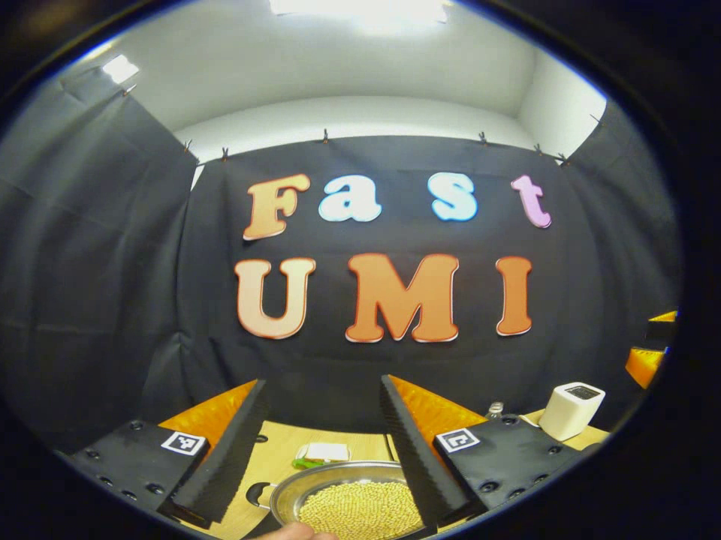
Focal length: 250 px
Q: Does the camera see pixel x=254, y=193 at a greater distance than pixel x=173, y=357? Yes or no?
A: yes
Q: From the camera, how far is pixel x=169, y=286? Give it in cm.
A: 67.9 cm
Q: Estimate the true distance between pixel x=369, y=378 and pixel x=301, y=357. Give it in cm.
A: 22.6 cm
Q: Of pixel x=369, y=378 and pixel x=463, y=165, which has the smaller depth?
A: pixel x=369, y=378
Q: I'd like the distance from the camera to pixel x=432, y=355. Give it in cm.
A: 65.2 cm
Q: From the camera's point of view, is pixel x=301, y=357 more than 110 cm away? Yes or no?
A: no
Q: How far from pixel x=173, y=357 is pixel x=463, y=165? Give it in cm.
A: 142.1 cm
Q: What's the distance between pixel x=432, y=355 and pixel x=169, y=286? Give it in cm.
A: 95.7 cm
